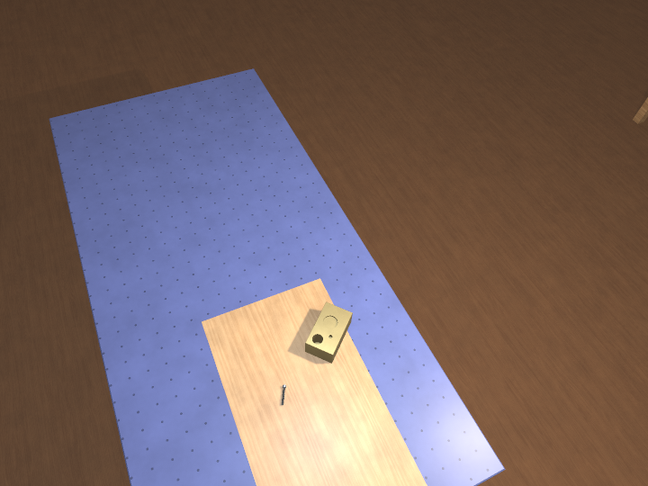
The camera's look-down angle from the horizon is 54°.
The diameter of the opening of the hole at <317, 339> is 0.7 in.
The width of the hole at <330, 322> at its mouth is 1.0 in.
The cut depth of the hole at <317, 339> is 1.3 in.
